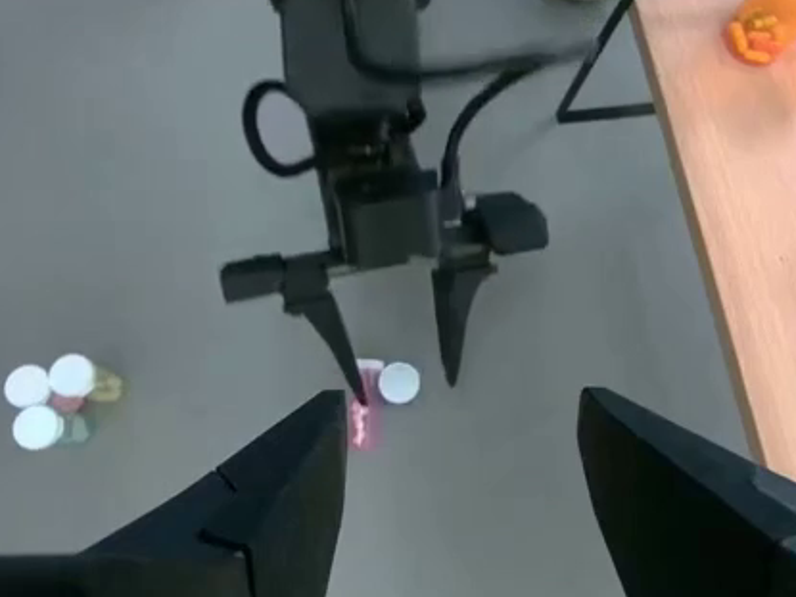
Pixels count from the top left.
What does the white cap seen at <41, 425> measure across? 2.7 centimetres
